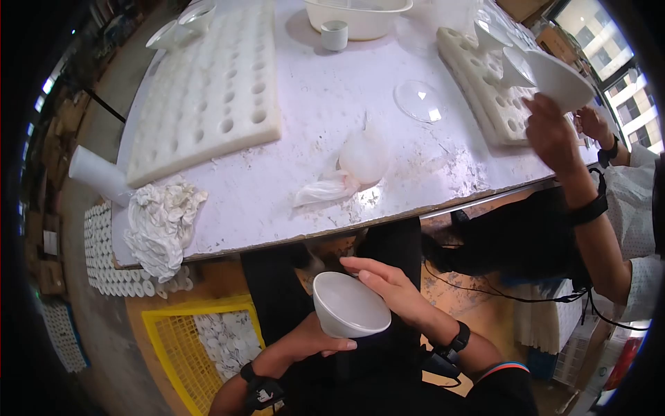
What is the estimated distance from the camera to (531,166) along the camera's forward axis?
1.278 feet

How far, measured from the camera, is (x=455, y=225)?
112.7 cm

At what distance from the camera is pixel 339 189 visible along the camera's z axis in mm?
308

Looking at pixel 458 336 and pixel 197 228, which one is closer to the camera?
pixel 458 336

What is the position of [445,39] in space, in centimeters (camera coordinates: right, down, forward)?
(26.1, -43.3, 37.2)

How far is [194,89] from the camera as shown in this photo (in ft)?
1.026

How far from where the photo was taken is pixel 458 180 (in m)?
0.356

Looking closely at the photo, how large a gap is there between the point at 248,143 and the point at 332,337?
12.73 inches

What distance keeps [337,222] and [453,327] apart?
240 millimetres

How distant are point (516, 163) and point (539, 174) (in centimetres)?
11.1

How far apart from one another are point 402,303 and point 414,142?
274mm

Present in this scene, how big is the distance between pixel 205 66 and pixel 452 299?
1.473 m

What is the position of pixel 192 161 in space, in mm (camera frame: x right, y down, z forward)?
(-267, -81, 300)

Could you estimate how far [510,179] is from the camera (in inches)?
14.67

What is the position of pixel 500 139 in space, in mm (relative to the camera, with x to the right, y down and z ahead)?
(325, -142, 340)

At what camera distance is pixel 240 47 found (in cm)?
34.4

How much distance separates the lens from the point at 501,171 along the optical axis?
0.374 metres

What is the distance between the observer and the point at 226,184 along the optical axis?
0.322 meters

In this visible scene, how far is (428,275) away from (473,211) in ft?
1.674
